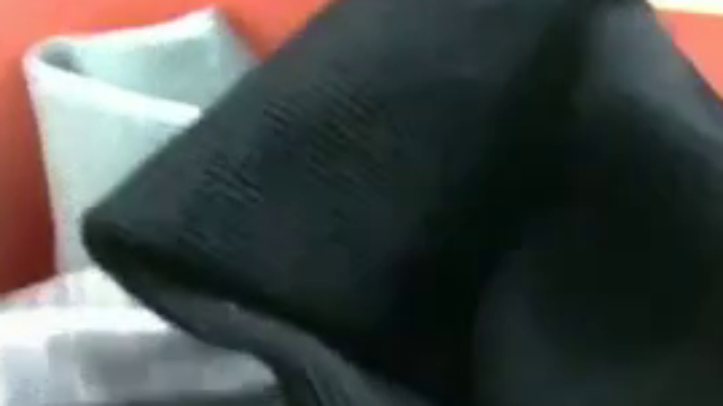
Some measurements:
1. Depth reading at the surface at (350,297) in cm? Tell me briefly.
Looks like 9.5 centimetres.
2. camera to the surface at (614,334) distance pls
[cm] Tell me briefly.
About 8.8 centimetres from the camera.
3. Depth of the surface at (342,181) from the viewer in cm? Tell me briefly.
I'd estimate 9.5 centimetres.
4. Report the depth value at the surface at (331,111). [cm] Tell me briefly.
9.5 centimetres, roughly.
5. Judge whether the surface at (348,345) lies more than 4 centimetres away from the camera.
Yes
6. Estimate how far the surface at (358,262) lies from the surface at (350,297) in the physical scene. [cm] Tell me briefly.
About 0.4 centimetres apart.
